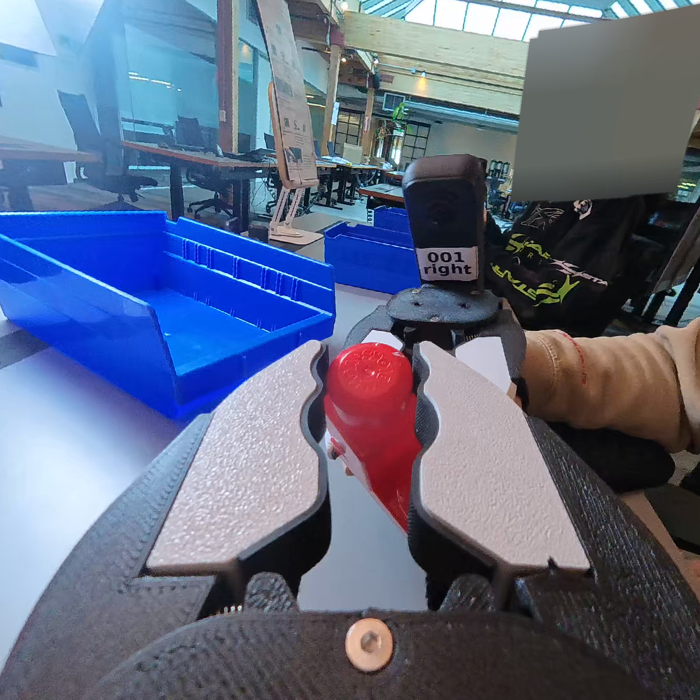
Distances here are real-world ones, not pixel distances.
Question: Distance between pixel <580, 478> and pixel <169, 638> please
Answer: About 74 millimeters.

Question: Distance between pixel <664, 408> and pixel <498, 324> please
Answer: About 254 millimeters.

Question: Distance between pixel <29, 606> and pixel <625, 483> please
Answer: About 406 millimeters.

